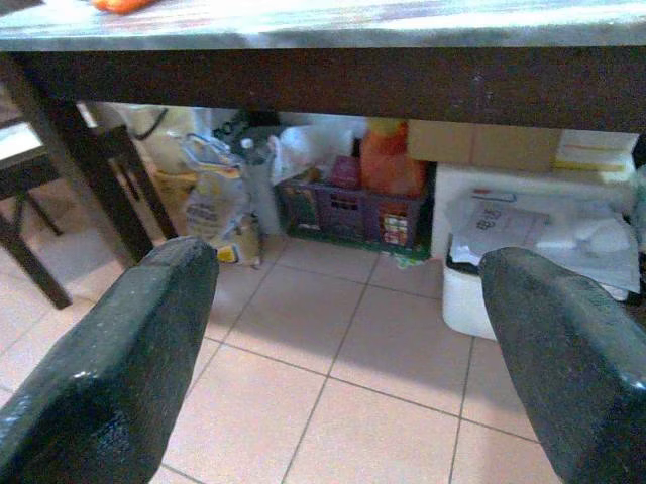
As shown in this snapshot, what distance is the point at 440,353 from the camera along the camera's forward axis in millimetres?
897

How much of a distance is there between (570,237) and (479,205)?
177mm

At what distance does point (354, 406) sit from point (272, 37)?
715 millimetres

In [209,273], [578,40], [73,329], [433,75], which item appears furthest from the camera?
[433,75]

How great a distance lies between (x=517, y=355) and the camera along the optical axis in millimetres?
86

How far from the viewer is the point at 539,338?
7.7cm

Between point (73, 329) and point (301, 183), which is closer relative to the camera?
point (73, 329)

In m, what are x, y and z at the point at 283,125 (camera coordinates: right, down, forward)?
(-0.129, -0.357, 1.291)

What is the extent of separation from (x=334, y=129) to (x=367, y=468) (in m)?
0.847

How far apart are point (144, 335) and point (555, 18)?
0.333 metres

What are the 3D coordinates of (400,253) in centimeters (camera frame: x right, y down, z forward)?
(21.0, 4.1, 112.9)

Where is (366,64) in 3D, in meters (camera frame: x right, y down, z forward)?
(0.040, -0.162, 0.378)

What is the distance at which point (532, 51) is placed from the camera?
0.313 meters

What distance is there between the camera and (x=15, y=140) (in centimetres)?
108.1

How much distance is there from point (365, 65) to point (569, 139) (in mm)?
646

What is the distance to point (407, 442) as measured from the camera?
2.539ft

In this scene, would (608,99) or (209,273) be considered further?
(608,99)

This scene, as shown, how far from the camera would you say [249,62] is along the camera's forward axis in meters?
0.431

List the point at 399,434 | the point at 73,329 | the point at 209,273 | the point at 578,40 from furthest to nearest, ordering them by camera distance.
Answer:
the point at 399,434 > the point at 578,40 > the point at 209,273 > the point at 73,329

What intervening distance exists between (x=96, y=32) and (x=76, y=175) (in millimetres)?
353

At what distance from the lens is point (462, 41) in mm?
313

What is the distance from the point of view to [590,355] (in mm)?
63

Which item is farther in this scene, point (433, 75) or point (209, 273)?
point (433, 75)
